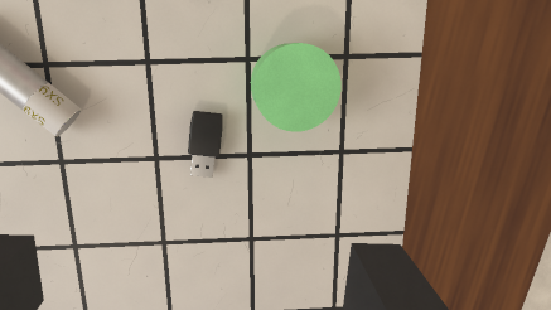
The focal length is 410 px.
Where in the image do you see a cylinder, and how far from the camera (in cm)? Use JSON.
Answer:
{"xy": [295, 86], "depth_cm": 18.9}

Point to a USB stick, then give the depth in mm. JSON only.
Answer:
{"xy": [204, 141], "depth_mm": 208}

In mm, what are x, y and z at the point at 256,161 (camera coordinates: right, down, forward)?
(-11, 4, 223)

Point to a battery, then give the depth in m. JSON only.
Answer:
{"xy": [6, 73], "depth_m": 0.179}

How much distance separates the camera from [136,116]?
20.8cm

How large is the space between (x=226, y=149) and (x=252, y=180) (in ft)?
0.076

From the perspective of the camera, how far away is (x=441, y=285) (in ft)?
0.854

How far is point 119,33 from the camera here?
19.7cm

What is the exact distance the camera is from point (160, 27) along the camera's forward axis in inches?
7.83

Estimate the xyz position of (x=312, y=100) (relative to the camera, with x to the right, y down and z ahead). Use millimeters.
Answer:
(16, -25, 192)

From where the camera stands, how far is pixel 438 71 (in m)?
0.224

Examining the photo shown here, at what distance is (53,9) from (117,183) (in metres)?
0.092

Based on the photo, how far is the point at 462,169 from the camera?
0.241 m

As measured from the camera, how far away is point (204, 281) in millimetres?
238

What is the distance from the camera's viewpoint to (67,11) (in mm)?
191
